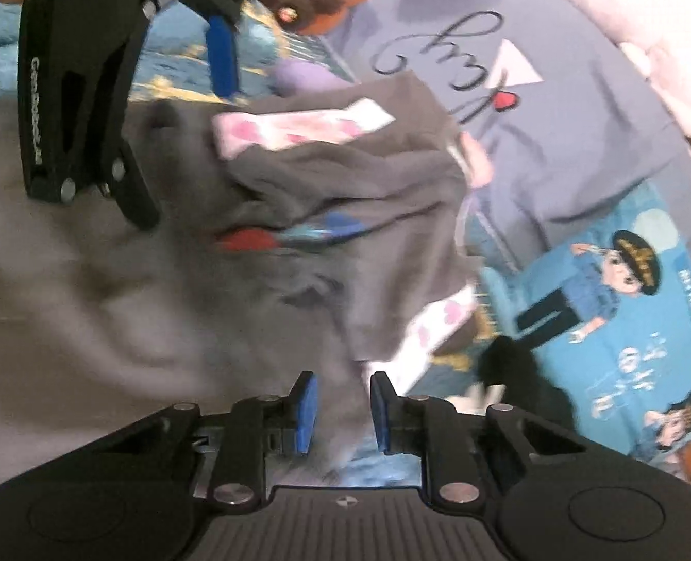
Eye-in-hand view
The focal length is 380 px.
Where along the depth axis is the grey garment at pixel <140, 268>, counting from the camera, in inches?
Roughly 6.7 inches
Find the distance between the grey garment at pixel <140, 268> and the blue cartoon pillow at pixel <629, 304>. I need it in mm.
Roughly 539 millimeters
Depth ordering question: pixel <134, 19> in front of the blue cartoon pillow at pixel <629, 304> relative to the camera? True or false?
True
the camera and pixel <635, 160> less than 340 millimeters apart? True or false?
False
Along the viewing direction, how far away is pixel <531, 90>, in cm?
Roughly 54.6 centimeters
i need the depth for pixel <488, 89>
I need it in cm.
Roughly 57.7 centimeters
